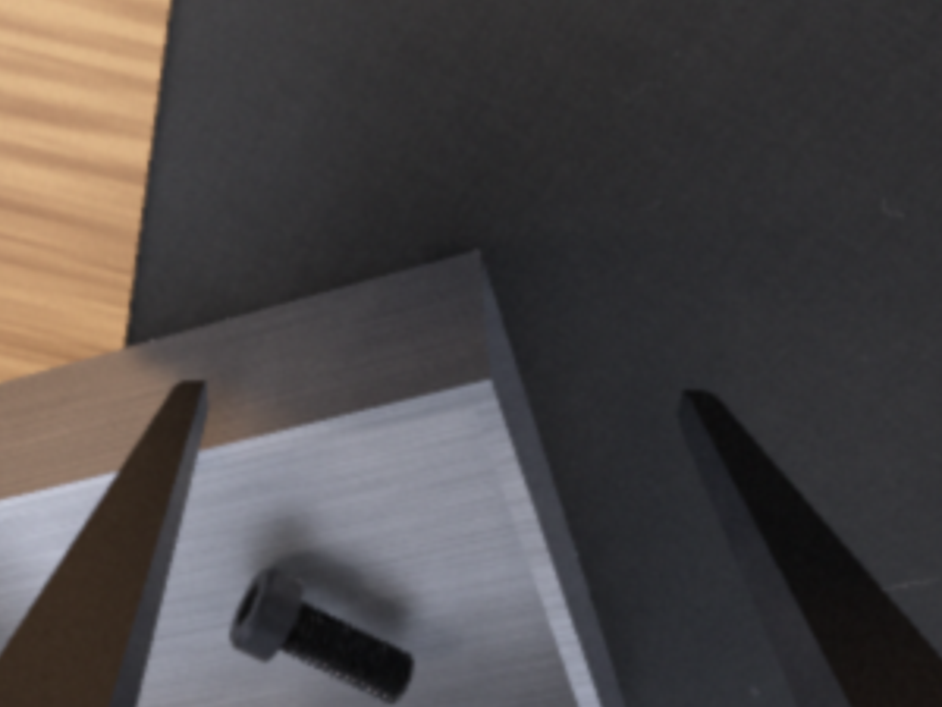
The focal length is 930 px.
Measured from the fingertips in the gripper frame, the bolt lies two centimetres to the left, seven centimetres down and two centimetres forward.
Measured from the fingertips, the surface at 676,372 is six centimetres away.
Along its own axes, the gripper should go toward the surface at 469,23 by zero centimetres to the right and four centimetres up.
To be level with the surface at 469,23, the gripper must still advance four centimetres.
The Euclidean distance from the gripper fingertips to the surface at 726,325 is six centimetres.
